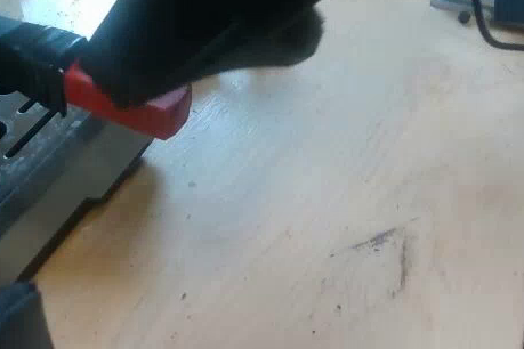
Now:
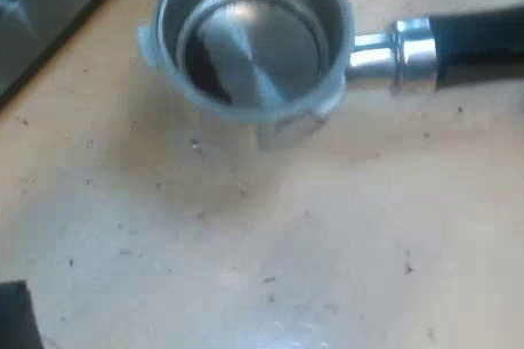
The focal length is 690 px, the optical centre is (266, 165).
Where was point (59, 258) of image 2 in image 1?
out of view
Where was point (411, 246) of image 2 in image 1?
out of view
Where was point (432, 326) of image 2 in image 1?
out of view
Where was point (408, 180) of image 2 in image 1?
out of view
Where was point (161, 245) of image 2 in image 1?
out of view
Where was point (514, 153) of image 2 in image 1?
[388, 335]
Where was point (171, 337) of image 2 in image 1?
out of view
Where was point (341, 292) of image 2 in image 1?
out of view
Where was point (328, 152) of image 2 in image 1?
out of view
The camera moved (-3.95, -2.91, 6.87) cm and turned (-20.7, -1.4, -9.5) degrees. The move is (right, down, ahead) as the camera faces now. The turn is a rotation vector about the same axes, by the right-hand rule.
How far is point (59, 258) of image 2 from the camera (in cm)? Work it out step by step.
In image 1: out of view, so can't triangulate
Estimated depth ~ 26.2 cm
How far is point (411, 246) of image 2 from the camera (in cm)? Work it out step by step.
In image 1: out of view, so can't triangulate
Estimated depth ~ 28.0 cm
